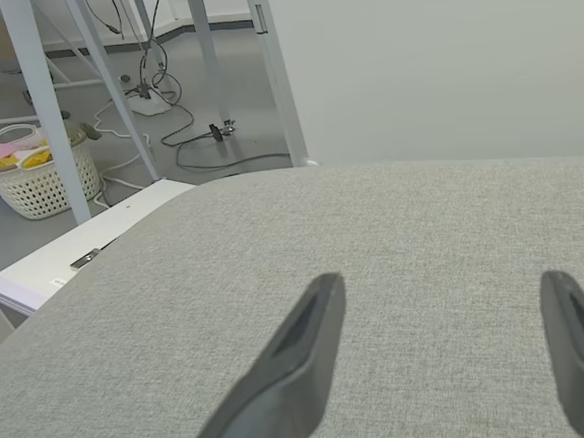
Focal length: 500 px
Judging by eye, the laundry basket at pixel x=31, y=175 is 142.6 cm from the camera.
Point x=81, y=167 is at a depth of 144.7 cm.
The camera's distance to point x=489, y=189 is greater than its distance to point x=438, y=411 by 14.8 cm.
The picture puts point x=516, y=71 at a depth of 56.4 cm.
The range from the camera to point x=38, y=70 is 106.0 cm.
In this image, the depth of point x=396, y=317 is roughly 25.6 cm.
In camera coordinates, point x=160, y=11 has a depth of 287.5 cm.
